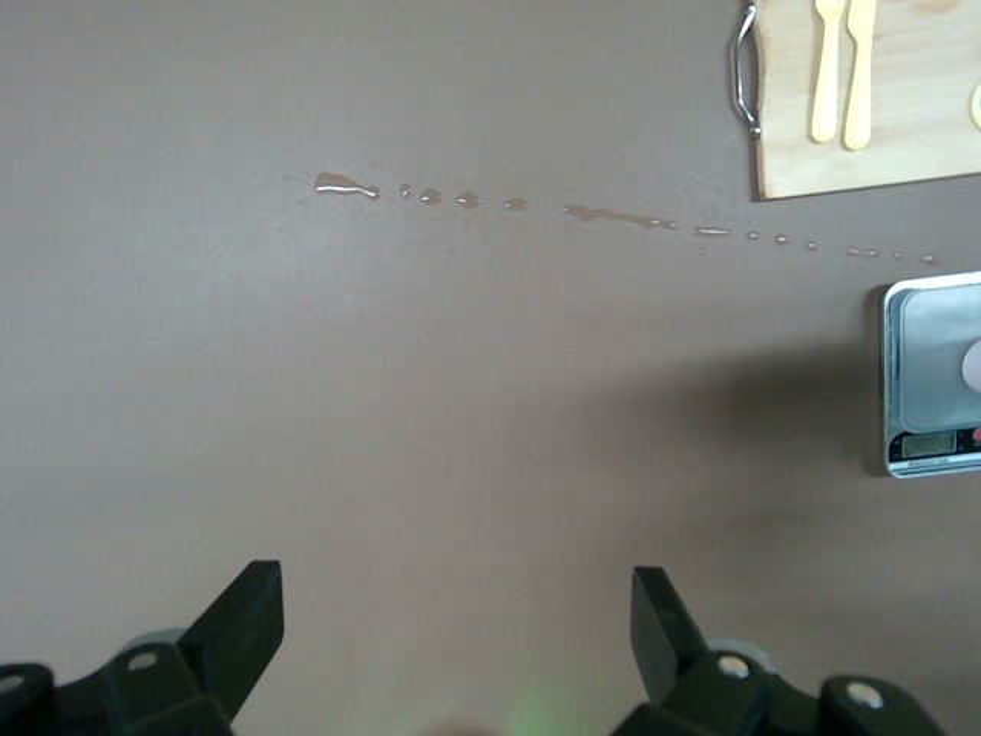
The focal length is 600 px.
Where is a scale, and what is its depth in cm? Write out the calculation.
Location: (931, 368)
Edge pixels: (931, 278), (931, 474)
Size in the image = 474 - 278 = 196 px
Real size: about 20.4 cm
Depth = focal length * real size / size in the image = 600 * 20.4 / 196 = 62.4 cm
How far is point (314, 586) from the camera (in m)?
0.655
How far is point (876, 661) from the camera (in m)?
0.672
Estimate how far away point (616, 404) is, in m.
0.619
